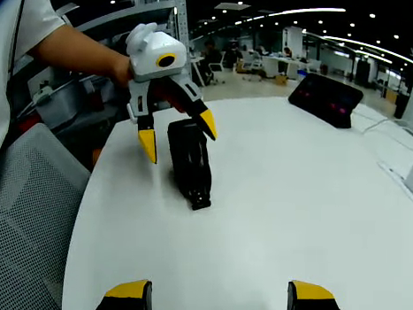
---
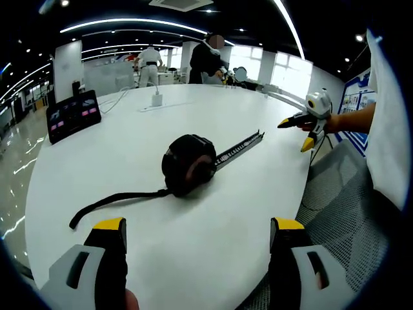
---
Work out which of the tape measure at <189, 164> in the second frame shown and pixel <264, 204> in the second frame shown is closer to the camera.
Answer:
the tape measure at <189, 164> in the second frame shown
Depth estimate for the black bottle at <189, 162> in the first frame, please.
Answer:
approx. 23.1 centimetres
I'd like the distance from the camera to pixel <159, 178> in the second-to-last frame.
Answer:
approx. 29.3 centimetres
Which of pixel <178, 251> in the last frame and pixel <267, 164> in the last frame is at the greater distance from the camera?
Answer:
pixel <267, 164> in the last frame
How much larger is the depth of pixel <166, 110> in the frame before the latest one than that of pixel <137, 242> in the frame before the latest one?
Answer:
approx. 40.2 centimetres
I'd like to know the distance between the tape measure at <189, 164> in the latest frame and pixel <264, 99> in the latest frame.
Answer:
approx. 133.8 centimetres
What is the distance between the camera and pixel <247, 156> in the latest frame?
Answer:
approx. 32.4 centimetres
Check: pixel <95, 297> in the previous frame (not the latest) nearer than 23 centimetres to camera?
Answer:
yes
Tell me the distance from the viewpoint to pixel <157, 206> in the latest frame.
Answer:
approx. 18.7 centimetres
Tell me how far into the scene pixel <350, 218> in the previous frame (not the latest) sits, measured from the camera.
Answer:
approx. 17.2 centimetres
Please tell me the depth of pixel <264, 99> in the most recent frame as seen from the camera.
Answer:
approx. 119.5 centimetres
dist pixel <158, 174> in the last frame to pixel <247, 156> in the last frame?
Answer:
approx. 20.9 centimetres
